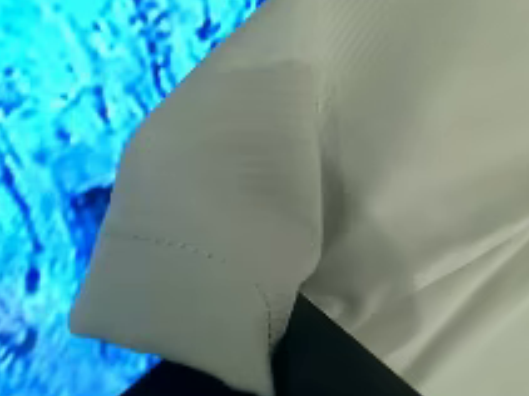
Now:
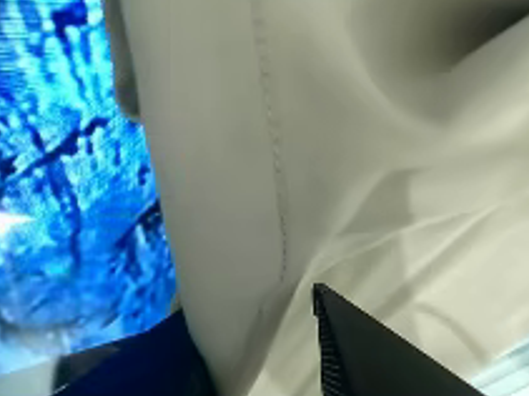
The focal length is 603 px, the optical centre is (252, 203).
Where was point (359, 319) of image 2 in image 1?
on the gripper
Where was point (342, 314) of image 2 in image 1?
on the gripper
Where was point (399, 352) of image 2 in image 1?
on the gripper
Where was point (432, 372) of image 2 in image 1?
on the gripper
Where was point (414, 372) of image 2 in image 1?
on the gripper
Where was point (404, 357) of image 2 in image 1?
on the gripper
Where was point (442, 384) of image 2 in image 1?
on the gripper
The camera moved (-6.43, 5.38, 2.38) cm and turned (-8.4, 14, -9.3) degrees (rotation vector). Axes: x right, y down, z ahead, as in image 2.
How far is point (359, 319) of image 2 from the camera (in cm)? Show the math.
Same point in image 1: it moves with the camera, so can't triangulate
Depth: about 13.6 cm
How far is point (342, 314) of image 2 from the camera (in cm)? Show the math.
Same point in image 1: it moves with the camera, so can't triangulate
Depth: about 14.0 cm
